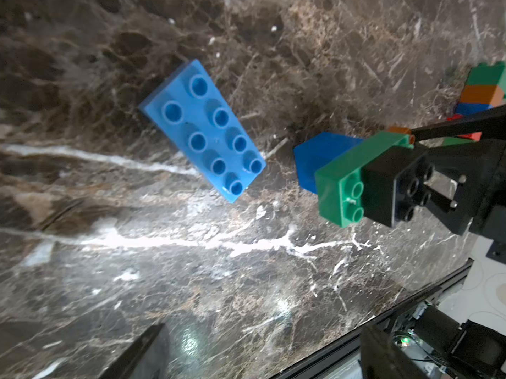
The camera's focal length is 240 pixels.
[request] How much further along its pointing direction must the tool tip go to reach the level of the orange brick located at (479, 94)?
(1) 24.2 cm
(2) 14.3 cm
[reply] 1
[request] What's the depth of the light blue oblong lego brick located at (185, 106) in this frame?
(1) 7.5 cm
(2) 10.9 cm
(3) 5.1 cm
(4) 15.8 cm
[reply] 2
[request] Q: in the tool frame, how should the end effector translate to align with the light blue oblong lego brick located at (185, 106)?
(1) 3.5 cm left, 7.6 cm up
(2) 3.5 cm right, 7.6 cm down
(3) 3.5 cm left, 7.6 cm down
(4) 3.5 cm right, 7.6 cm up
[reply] 1
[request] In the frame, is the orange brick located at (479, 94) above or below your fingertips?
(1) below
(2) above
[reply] 2
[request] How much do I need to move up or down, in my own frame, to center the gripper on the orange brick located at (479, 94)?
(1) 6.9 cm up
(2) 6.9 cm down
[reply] 1
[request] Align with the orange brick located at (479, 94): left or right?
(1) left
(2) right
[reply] 2
